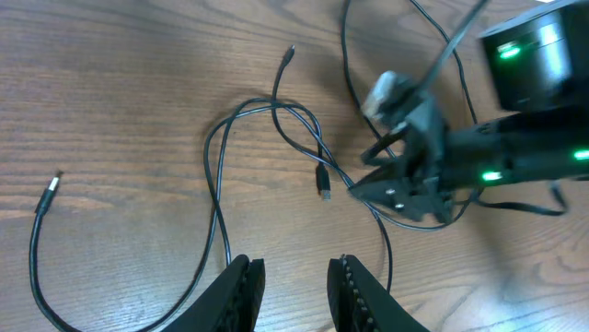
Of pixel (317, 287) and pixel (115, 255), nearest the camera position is pixel (115, 255).
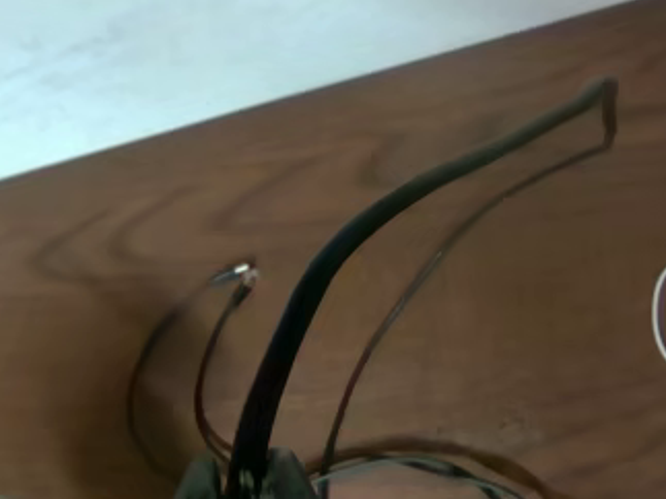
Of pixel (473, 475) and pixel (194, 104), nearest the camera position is pixel (473, 475).
